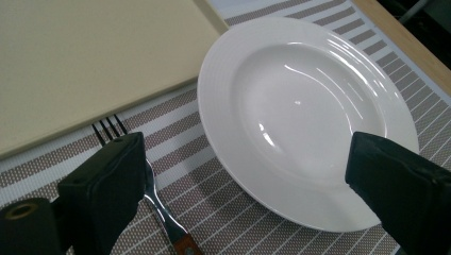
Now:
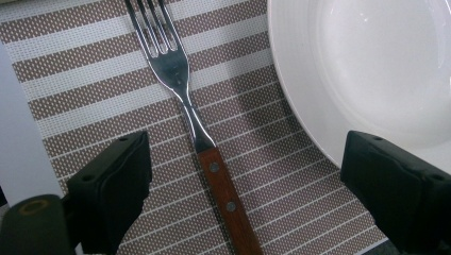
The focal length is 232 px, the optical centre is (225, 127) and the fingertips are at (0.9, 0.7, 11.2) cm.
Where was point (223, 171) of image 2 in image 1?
[199, 254]
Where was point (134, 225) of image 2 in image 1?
out of view
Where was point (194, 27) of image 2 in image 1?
[152, 141]
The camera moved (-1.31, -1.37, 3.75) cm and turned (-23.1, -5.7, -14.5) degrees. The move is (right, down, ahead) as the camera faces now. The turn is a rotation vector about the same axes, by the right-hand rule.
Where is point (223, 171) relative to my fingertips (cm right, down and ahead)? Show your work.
Same point in image 1: (199, 254)
Lens distortion: small
Corrected for the turn = (199, 254) rotated by (23.1, 5.7, 14.5) degrees = (208, 144)
Shift in y = 144 - 171 = -27 px
Pixels from centre = 144 - 127 = 17 px
Depth = (focal length × move down - pixels from centre × move ahead) / shift = (232 × (-1.37) - 17 × 3.75) / (-27) = (-317.84 - 63.75) / (-27) = -381.59 / (-27) = 14.1 cm
Right of the camera = (x - centre x) × depth / focal length = (223 - 225) × 14.1 / 232 = -0.1 cm
Down from the camera = (y - centre y) × depth / focal length = (171 - 127) × 14.1 / 232 = 2.7 cm
Offset = (right, down, depth) - fingertips = (-0.1, 2.7, 14.1) - (0.9, 0.7, 11.2) = (-1.0, 2.0, 2.9) cm
Would the fingertips close on that exact spot? no
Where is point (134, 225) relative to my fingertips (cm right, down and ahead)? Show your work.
Same point in image 1: out of view, so can't triangulate
Depth ≈ 14.3 cm
Right of the camera = (x - centre x) × depth / focal length = (134 - 225) × 14.3 / 232 = -5.6 cm
Down from the camera = (y - centre y) × depth / focal length = (225 - 127) × 14.3 / 232 = 6.0 cm
Offset = (right, down, depth) - fingertips = (-5.6, 6.0, 14.3) - (0.9, 0.7, 11.2) = (-6.5, 5.3, 3.1) cm
Would the fingertips close on that exact spot? no
